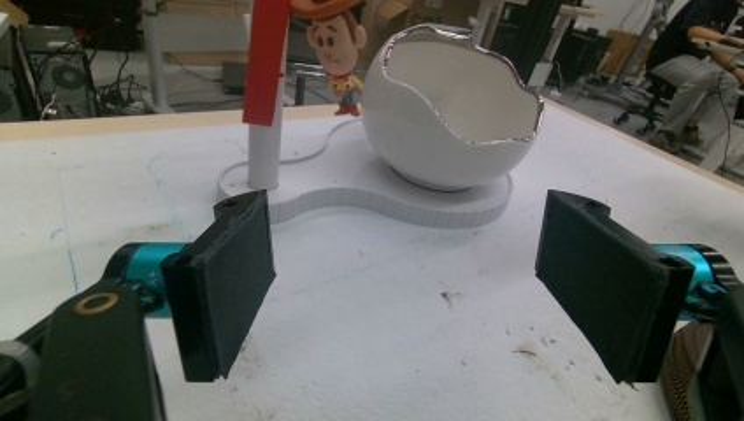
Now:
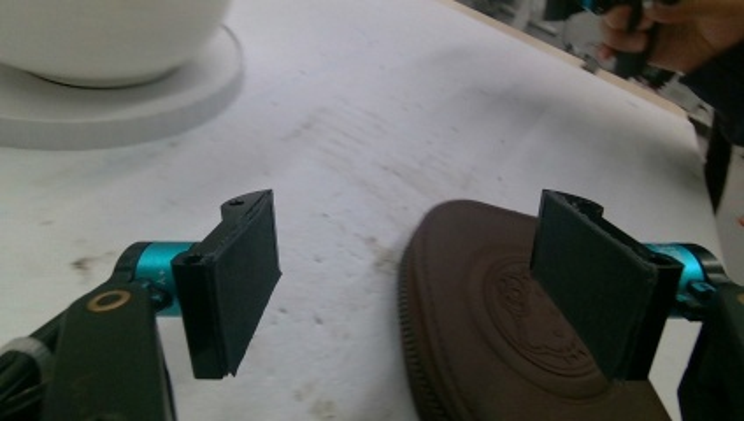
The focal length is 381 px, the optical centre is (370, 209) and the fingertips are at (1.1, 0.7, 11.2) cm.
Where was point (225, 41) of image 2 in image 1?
[504, 179]
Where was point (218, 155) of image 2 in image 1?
[503, 246]
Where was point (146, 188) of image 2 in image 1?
[467, 258]
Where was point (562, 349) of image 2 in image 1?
out of view
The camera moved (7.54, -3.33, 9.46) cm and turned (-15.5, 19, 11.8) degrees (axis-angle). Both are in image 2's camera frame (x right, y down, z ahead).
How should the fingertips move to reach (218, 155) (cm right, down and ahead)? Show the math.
Match in image 1: (503, 246)
Lens distortion: small
Without the rotation = (503, 246) rotated by (15.5, -19, -11.8) degrees = (367, 128)
Shift in x = 367 − 218 = 149 px
Pixels from centre = 367 − 370 = -3 px
Depth = (focal length × move right − pixels from centre × move ahead) / shift = (381 × 7.54 − (-3) × 9.46) / 149 = (2872.74 − (-28.38)) / 149 = 2901.12 / 149 = 19.5 cm
Right of the camera = (x − centre x) × depth / focal length = (218 − 370) × 19.5 / 381 = -7.8 cm
Down from the camera = (y − centre y) × depth / focal length = (155 − 209) × 19.5 / 381 = -2.8 cm
From the fingertips = (right, down, depth) − fingertips = (-7.8, -2.8, 19.5) − (1.1, 0.7, 11.2) = (-8.9, -3.5, 8.3) cm
If I closed now, would that point be between the fingertips? no
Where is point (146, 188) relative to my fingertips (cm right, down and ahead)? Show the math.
Match in image 1: (467, 258)
Lens distortion: small
Without the rotation = (467, 258) rotated by (15.5, -19, -11.8) degrees = (336, 147)
Shift in x = 336 − 146 = 190 px
Pixels from centre = 336 − 370 = -34 px
Depth = (focal length × move right − pixels from centre × move ahead) / shift = (381 × 7.54 − (-34) × 9.46) / 190 = (2872.74 − (-321.64)) / 190 = 3194.38 / 190 = 16.8 cm
Right of the camera = (x − centre x) × depth / focal length = (146 − 370) × 16.8 / 381 = -9.9 cm
Down from the camera = (y − centre y) × depth / focal length = (188 − 209) × 16.8 / 381 = -0.9 cm
From the fingertips = (right, down, depth) − fingertips = (-9.9, -0.9, 16.8) − (1.1, 0.7, 11.2) = (-11.0, -1.6, 5.6) cm
If I closed now, would that point be between the fingertips? no
